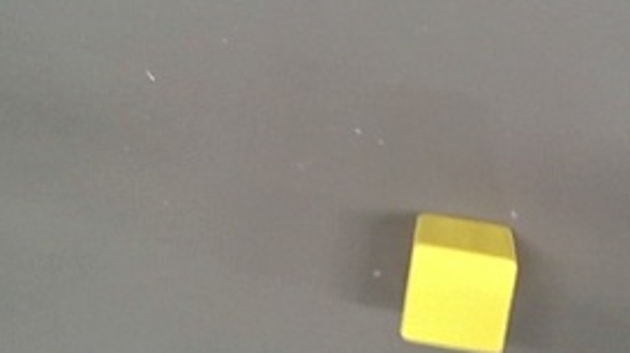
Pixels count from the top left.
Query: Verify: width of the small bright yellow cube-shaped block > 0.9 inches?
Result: yes
